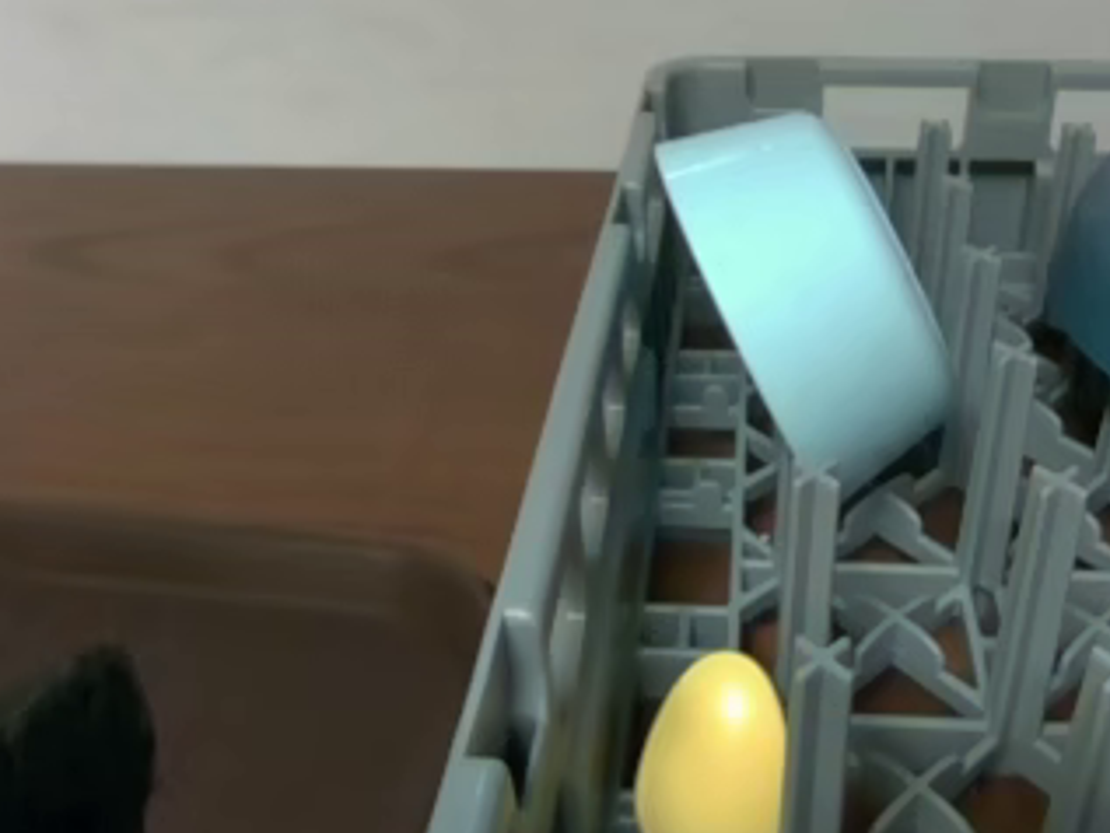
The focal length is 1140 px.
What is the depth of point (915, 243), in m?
0.491
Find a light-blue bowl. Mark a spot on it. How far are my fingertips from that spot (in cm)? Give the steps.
Where the fingertips would meet: pixel (687, 744), depth ≈ 9.5 cm
Light-blue bowl: pixel (782, 215), depth ≈ 29.3 cm
Forward = object depth − fingertip depth = 29.3 − 9.5 = 19.8 cm
Right of the fingertips ≈ 2.4 cm
Down from the fingertips ≈ -6.4 cm
Straight-line distance = √(forward² + right² + down²) = √(19.8² + 2.4² + (-6.4)²) = 20.9 cm
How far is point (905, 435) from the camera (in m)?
0.305
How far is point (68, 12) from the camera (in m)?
0.595
